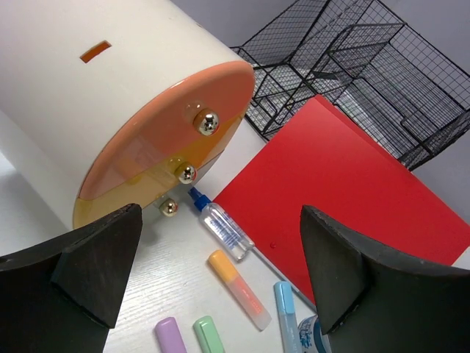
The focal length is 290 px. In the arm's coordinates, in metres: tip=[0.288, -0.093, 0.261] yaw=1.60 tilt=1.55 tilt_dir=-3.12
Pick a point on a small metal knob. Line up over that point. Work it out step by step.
Small metal knob: at (206, 120)
Where the gripper would land: (139, 317)
Offset right in the image ≈ -0.001 m
Offset up in the image ≈ 0.110 m
Image right, in the arm's axes = (cos(yaw), sin(yaw)) = (cos(1.60), sin(1.60)) = (-0.029, 1.000)
Image up, in the arm's axes = (-sin(yaw), cos(yaw)) = (-1.000, -0.029)
Move = offset right × image right + offset up × image up = -0.001 × (-0.029, 1.000) + 0.110 × (-1.000, -0.029) = (-0.110, -0.004) m
New position = tip + move = (0.288, -0.093) + (-0.110, -0.004) = (0.178, -0.097) m
Length of the move = √((-0.110)² + (-0.004)²) = 0.110 m
Lined up to begin with (within 0.02 m)? 0.110 ≥ 0.02, so no
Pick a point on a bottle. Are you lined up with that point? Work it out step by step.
Bottle: at (214, 217)
Where the gripper would land: (139, 317)
Offset right in the image ≈ 0.078 m
Offset up in the image ≈ 0.140 m
Image right, in the arm's axes = (cos(yaw), sin(yaw)) = (cos(1.60), sin(1.60)) = (-0.029, 1.000)
Image up, in the arm's axes = (-sin(yaw), cos(yaw)) = (-1.000, -0.029)
Move = offset right × image right + offset up × image up = 0.078 × (-0.029, 1.000) + 0.140 × (-1.000, -0.029) = (-0.142, 0.074) m
New position = tip + move = (0.288, -0.093) + (-0.142, 0.074) = (0.146, -0.019) m
Length of the move = √((-0.142)² + 0.074²) = 0.160 m
Lined up (within 0.02 m)? 0.160 ≥ 0.02, so no
